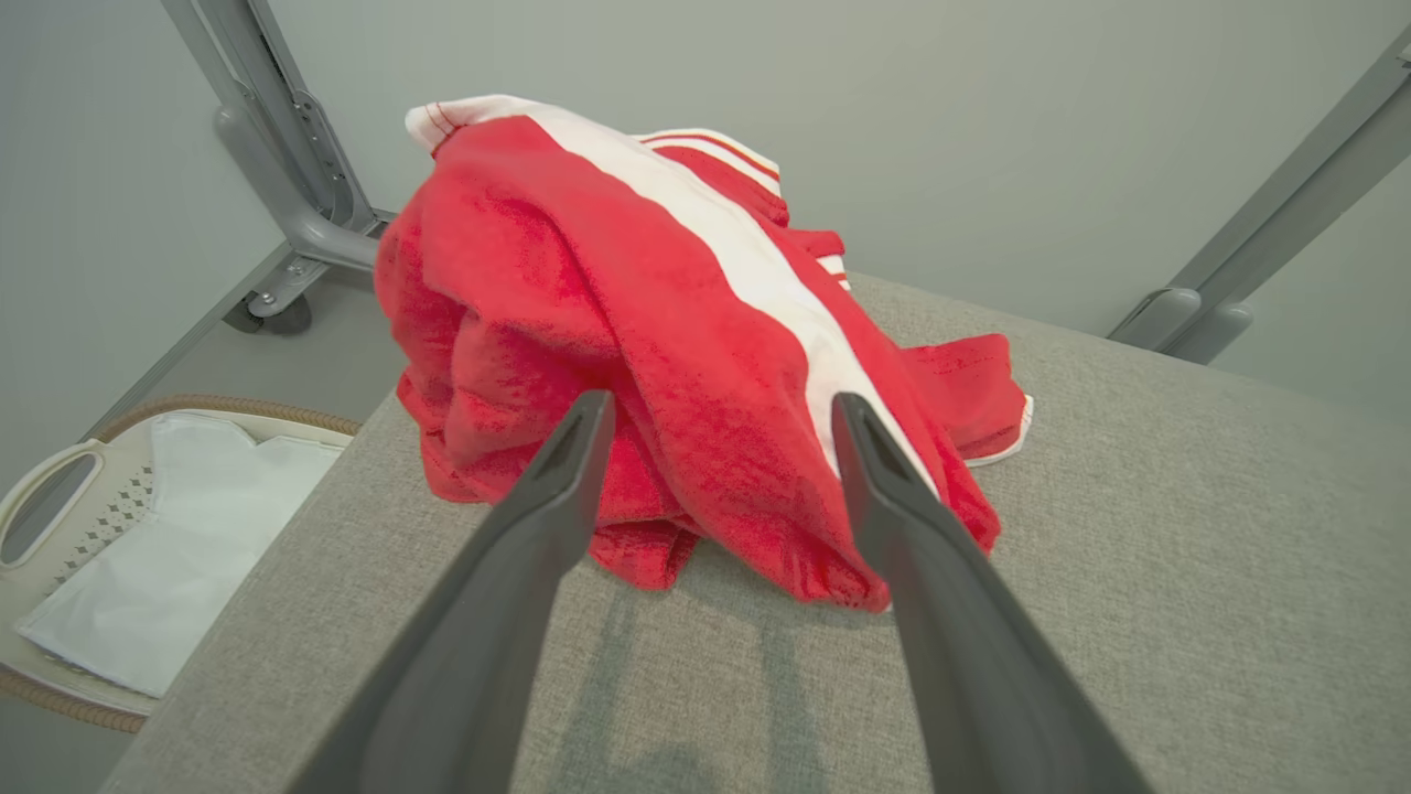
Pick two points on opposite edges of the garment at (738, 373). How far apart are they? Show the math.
Actual size ≈ 23.5 cm
Opposite edges: (378, 297), (1025, 434)
Size in the image = √((1025 - 378)² + (434 - 297)²) = 661 px
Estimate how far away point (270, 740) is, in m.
0.159
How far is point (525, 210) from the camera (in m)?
0.131
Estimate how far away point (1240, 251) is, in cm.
46.4
